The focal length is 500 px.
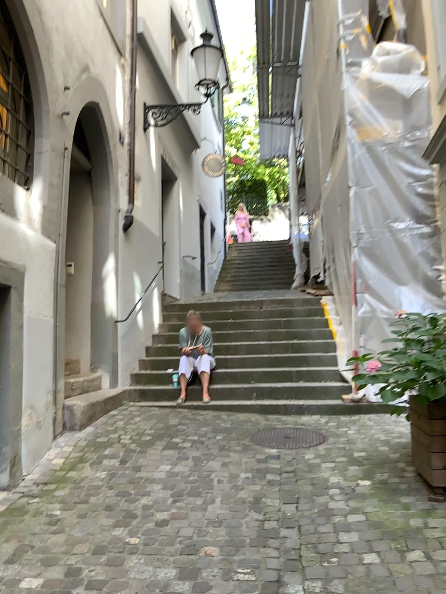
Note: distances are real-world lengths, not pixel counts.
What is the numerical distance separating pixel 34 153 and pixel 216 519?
3195 millimetres

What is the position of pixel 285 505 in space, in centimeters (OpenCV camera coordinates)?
(37, 126, 297)

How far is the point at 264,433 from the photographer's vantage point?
452cm

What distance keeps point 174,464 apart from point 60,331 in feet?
5.41

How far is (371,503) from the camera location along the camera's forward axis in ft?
9.51

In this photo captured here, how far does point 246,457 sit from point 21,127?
324 cm

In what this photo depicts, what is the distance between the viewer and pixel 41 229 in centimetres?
411

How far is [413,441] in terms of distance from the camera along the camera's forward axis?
123 inches

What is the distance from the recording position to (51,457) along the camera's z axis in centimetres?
395

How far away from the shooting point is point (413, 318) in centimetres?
309

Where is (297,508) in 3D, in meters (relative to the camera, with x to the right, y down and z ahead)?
(0.43, 1.26, 2.93)

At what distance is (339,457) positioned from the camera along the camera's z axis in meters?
3.79

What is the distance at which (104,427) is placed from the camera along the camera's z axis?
4672 mm

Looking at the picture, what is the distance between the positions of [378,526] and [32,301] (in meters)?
2.85

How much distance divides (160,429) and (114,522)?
177 centimetres

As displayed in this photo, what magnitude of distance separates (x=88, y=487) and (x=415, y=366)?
7.41 feet

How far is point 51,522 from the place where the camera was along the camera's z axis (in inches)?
114

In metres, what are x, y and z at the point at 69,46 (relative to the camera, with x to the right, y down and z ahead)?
(-1.33, -2.14, 4.28)
